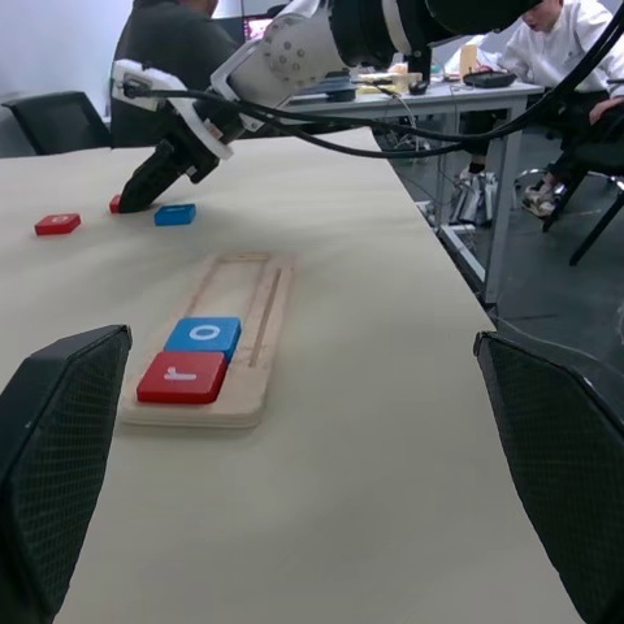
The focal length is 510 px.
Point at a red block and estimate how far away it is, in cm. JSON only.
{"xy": [180, 376], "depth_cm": 19.7}
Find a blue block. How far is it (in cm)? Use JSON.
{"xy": [196, 332], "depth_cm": 22.4}
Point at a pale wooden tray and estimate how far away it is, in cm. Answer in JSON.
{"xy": [258, 278], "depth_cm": 29.2}
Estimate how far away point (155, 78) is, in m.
0.38
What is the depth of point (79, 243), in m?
0.38
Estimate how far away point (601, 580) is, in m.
0.07
